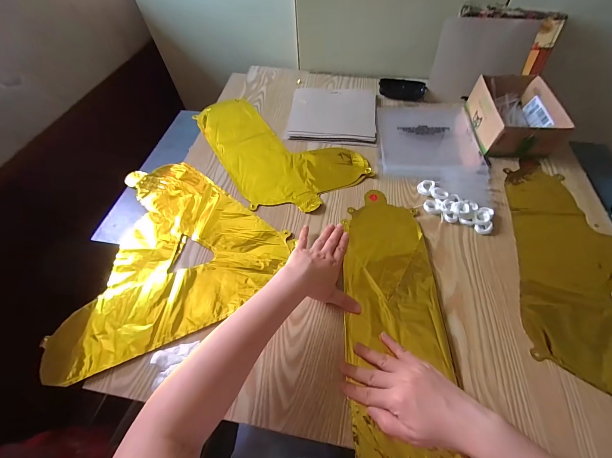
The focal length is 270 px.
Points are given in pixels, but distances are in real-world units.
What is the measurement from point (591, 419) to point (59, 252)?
124.4 centimetres

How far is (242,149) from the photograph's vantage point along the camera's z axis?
0.59 m

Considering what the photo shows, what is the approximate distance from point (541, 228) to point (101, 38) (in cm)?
133.1

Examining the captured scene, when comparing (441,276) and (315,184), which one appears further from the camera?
(315,184)

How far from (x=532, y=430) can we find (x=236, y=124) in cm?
72.2

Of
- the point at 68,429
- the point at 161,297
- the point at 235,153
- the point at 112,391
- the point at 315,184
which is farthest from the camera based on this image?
the point at 68,429

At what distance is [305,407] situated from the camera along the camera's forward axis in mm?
324

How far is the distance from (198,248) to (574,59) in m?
1.23

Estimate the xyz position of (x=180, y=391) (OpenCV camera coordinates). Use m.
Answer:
(-0.116, 0.152, 0.247)

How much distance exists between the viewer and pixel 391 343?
0.35 meters

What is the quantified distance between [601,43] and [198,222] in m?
1.22

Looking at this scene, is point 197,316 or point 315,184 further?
point 315,184

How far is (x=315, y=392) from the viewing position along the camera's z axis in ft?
1.09

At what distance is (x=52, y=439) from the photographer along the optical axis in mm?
692

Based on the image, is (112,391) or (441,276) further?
(441,276)

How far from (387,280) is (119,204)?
53.1cm

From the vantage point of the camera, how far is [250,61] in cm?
102.5

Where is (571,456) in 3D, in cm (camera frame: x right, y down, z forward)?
(29.1, 25.0, 29.1)

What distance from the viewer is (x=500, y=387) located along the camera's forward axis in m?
0.33

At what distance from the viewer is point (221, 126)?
24.63 inches

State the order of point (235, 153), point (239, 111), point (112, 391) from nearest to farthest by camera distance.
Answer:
point (112, 391), point (235, 153), point (239, 111)

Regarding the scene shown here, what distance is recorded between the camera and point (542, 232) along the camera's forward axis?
50.9 cm

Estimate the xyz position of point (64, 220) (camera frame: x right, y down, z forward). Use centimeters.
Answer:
(-76.6, -2.7, 84.3)
